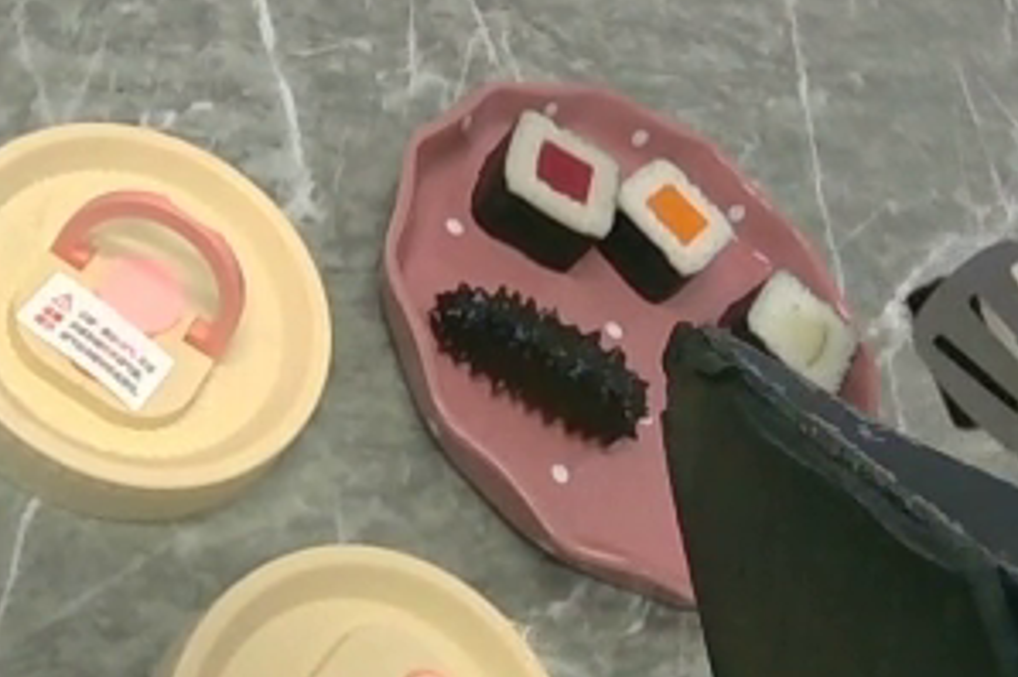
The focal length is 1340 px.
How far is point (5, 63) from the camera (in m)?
0.418
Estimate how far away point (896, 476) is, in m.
0.097
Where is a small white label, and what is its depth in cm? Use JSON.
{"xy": [66, 316], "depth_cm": 35.2}
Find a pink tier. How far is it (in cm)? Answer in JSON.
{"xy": [602, 518], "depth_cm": 40.4}
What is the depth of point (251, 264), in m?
0.394
